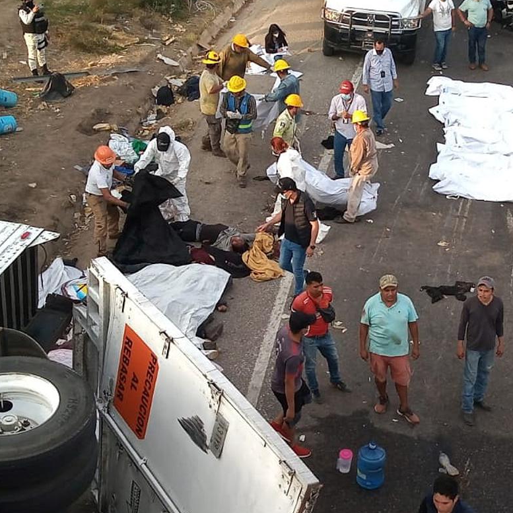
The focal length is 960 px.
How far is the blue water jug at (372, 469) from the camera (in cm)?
782.0
